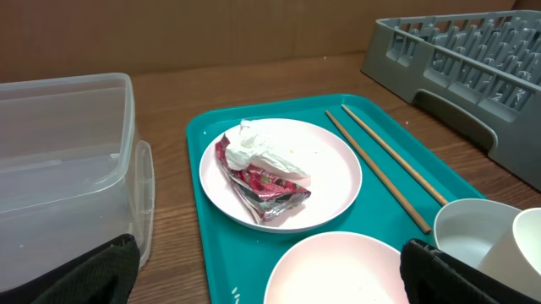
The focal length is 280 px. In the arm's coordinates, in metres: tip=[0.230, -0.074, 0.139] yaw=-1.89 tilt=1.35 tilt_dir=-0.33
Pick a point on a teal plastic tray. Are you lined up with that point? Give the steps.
Teal plastic tray: at (243, 250)
Going straight down, the gripper lands: below the picture
Gap right in the picture: about -0.019 m
Gap up in the picture: about 0.090 m
Picture right, in the arm's axes = (cos(yaw), sin(yaw)) = (cos(-1.89), sin(-1.89)) = (-0.314, -0.949)
Picture up, in the arm's axes = (-sin(yaw), cos(yaw)) = (0.949, -0.314)
Move = gap right * picture right + gap up * picture up = -0.019 * (-0.314, -0.949) + 0.090 * (0.949, -0.314) = (0.091, -0.010) m
New position = tip + move = (0.230, -0.074) + (0.091, -0.010) = (0.321, -0.084) m
Length of the move = sqrt(0.091^2 + (-0.010)^2) = 0.092 m
Lined up (within 0.02 m)? 0.092 >= 0.02, so no
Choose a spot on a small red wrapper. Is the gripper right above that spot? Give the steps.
Small red wrapper: at (271, 194)
Going straight down, the gripper lands: below the picture
Gap right in the picture: about 0.006 m
Gap up in the picture: about 0.132 m
Picture right, in the arm's axes = (cos(yaw), sin(yaw)) = (cos(-1.89), sin(-1.89)) = (-0.314, -0.949)
Picture up, in the arm's axes = (-sin(yaw), cos(yaw)) = (0.949, -0.314)
Move = gap right * picture right + gap up * picture up = 0.006 * (-0.314, -0.949) + 0.132 * (0.949, -0.314) = (0.123, -0.047) m
New position = tip + move = (0.230, -0.074) + (0.123, -0.047) = (0.353, -0.121) m
Length of the move = sqrt(0.123^2 + (-0.047)^2) = 0.132 m
Lined up (within 0.02 m)? 0.132 >= 0.02, so no
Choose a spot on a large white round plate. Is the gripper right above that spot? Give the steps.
Large white round plate: at (333, 169)
Going straight down, the gripper lands: below the picture
Gap right in the picture: about 0.082 m
Gap up in the picture: about 0.196 m
Picture right, in the arm's axes = (cos(yaw), sin(yaw)) = (cos(-1.89), sin(-1.89)) = (-0.314, -0.949)
Picture up, in the arm's axes = (-sin(yaw), cos(yaw)) = (0.949, -0.314)
Move = gap right * picture right + gap up * picture up = 0.082 * (-0.314, -0.949) + 0.196 * (0.949, -0.314) = (0.160, -0.139) m
New position = tip + move = (0.230, -0.074) + (0.160, -0.139) = (0.390, -0.213) m
Length of the move = sqrt(0.160^2 + (-0.139)^2) = 0.212 m
Lined up (within 0.02 m)? 0.212 >= 0.02, so no
